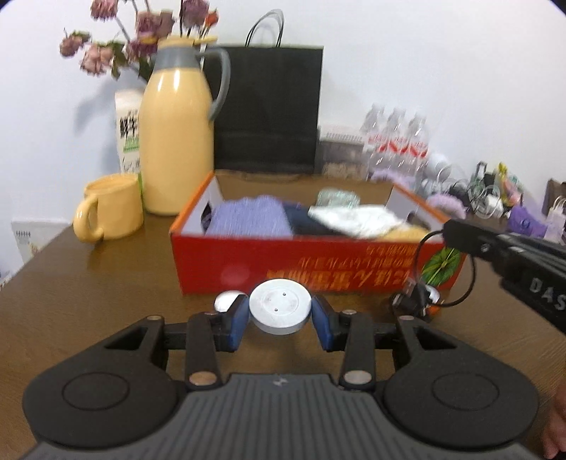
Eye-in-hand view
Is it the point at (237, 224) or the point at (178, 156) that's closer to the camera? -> the point at (237, 224)
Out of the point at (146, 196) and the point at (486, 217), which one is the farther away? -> the point at (486, 217)
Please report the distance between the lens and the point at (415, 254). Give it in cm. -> approximately 23.6 cm
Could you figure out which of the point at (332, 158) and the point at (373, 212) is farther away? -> the point at (332, 158)
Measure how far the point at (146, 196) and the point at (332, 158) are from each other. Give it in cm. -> approximately 37.6 cm
